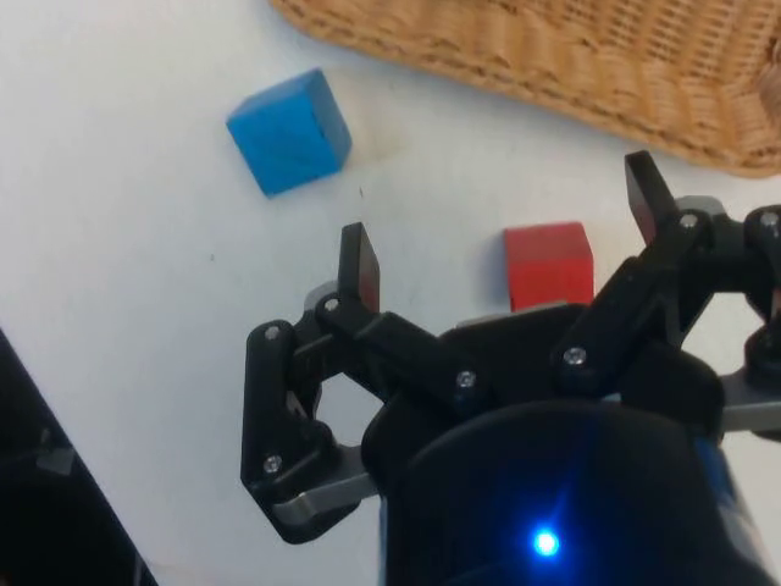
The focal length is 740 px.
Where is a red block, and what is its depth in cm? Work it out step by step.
Pixel: (549, 264)
Edge pixels: (506, 270), (593, 260)
Size in the image = sqrt((593 - 506)**2 + (270 - 260)**2) = 88 px
Physical size ~ 4.9 cm
Depth = focal length * physical size / size in the image = 740 * 4.9 / 88 = 41.2 cm
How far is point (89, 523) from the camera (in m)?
1.774
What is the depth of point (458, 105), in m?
0.436
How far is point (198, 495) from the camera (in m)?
0.618
